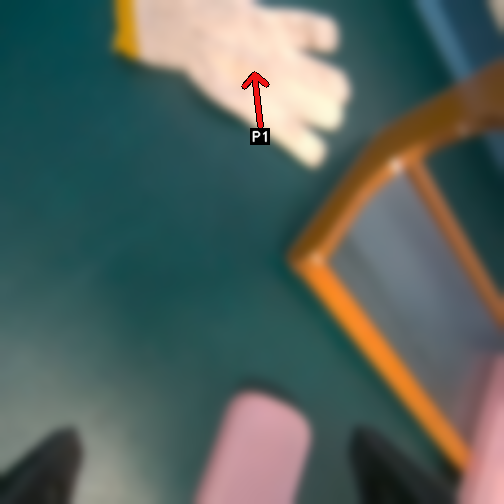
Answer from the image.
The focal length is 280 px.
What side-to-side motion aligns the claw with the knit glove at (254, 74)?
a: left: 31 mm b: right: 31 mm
b
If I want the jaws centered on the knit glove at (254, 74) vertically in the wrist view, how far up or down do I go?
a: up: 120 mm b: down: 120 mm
a
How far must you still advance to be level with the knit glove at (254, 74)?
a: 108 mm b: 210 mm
b
